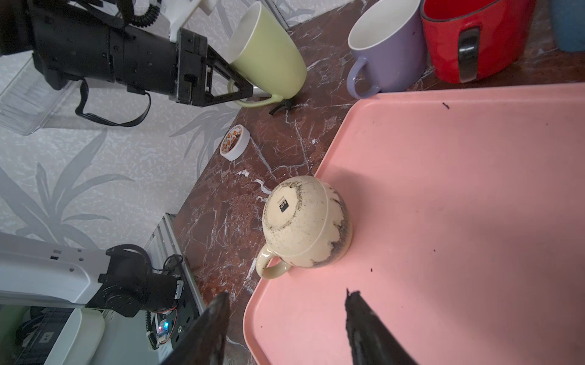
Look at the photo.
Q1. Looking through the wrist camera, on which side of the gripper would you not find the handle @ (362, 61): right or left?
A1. Left.

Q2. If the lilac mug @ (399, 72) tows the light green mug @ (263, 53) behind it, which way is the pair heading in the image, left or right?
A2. Right.

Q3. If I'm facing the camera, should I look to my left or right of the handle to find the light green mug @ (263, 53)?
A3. Right.

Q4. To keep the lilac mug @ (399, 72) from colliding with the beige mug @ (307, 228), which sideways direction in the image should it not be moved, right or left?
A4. Left.

